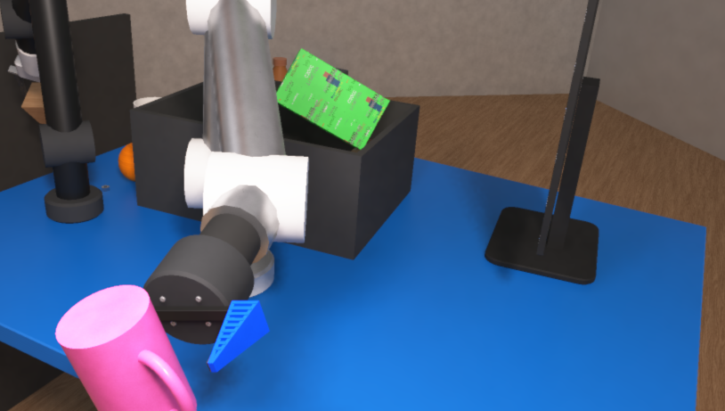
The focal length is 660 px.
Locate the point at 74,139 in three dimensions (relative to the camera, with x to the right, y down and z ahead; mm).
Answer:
(-444, -102, 1020)

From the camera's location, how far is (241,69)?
739 millimetres

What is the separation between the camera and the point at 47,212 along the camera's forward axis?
106.3 centimetres

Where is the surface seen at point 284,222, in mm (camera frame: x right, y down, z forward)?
(-78, 17, 668)

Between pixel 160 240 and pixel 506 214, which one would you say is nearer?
pixel 160 240

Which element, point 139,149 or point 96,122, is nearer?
point 139,149

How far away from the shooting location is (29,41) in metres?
1.10

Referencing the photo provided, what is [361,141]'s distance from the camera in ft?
3.85

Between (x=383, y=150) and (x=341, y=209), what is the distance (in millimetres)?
125

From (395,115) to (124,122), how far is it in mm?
875

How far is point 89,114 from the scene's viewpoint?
1642 millimetres

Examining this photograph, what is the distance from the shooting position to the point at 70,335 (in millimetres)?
469

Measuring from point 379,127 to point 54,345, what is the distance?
0.68 metres

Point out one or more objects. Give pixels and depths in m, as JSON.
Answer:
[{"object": "box", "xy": [330, 100], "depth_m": 1.154}, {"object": "mug", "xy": [125, 357], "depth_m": 0.465}, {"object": "monitor", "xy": [525, 224], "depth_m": 1.157}]

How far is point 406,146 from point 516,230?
239 mm

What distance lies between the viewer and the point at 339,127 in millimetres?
1164

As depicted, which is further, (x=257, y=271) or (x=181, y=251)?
(x=257, y=271)

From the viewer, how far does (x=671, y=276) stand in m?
1.04
